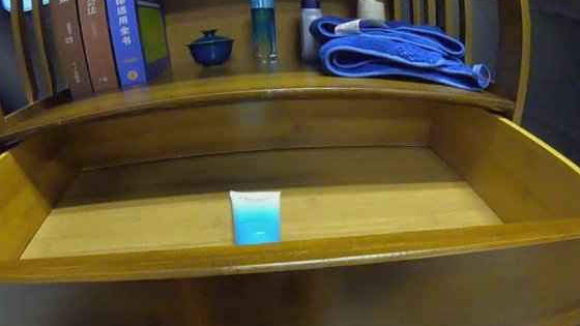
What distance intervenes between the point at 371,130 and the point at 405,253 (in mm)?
346

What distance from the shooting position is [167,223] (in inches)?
11.64

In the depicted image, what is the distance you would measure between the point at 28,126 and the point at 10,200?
0.086 metres

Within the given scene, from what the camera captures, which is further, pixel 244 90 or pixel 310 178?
pixel 310 178

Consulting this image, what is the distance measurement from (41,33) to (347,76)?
0.395m

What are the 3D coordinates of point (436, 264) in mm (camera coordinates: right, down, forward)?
(51, 37, 104)

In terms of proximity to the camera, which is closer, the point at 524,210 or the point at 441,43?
the point at 524,210

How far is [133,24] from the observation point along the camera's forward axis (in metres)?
0.393

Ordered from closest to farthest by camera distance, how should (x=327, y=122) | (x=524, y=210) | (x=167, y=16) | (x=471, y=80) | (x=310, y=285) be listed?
(x=310, y=285)
(x=524, y=210)
(x=471, y=80)
(x=327, y=122)
(x=167, y=16)

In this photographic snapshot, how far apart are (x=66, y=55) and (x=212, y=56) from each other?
214 millimetres

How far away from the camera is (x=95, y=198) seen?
343 millimetres

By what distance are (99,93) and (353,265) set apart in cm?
41.2

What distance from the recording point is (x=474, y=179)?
341 millimetres

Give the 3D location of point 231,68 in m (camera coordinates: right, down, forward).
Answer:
(-0.073, -0.147, 0.433)

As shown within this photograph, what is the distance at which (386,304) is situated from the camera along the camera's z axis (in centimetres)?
11.0

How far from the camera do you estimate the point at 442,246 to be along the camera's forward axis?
104mm

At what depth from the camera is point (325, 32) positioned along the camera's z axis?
34.4 cm

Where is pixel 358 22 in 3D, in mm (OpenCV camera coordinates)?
(72, -174, 323)

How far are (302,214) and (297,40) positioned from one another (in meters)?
0.415

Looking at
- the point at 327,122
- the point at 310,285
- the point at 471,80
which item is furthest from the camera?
the point at 327,122

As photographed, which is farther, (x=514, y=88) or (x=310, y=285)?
(x=514, y=88)

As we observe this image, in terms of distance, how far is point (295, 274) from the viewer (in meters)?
0.100

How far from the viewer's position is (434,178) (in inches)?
14.54
